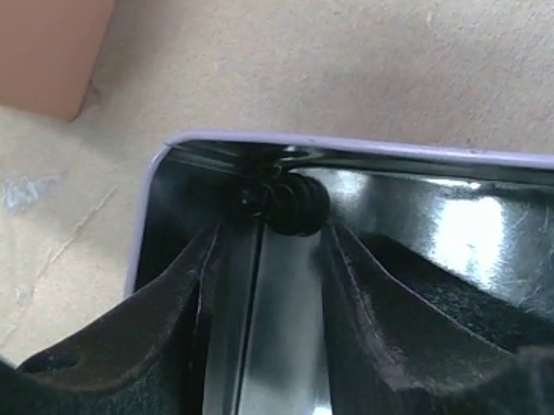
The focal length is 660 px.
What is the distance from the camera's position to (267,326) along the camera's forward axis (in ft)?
0.553

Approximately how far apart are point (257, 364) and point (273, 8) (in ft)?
0.315

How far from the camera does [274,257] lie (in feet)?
0.548

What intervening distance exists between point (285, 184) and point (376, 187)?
2.3 cm

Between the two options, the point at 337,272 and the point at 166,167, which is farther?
the point at 166,167

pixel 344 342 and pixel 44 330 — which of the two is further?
pixel 44 330

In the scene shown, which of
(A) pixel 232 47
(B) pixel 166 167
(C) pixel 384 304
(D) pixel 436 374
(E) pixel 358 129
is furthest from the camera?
(A) pixel 232 47

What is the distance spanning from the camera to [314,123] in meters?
0.173

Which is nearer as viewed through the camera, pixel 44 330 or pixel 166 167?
pixel 166 167

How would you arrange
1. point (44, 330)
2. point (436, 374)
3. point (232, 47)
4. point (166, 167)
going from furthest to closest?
point (44, 330), point (232, 47), point (166, 167), point (436, 374)

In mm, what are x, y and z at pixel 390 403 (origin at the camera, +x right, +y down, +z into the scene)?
(10, 17, 60)

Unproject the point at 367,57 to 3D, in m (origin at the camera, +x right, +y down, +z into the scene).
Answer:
(0.023, -0.038, 0.167)

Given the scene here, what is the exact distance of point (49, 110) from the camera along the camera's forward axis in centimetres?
20.8

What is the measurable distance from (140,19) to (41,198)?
69 millimetres

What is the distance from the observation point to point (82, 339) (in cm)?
8.4

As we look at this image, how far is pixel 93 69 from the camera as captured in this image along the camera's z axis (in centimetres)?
21.5

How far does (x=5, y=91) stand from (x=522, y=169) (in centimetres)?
14.5

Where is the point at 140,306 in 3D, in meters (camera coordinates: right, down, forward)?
(-0.020, 0.014, 0.096)

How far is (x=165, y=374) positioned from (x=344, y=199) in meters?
0.096

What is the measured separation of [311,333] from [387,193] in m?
0.040

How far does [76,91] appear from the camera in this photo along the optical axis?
0.213 metres

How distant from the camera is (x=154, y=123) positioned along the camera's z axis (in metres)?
0.201

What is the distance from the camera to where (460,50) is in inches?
6.08
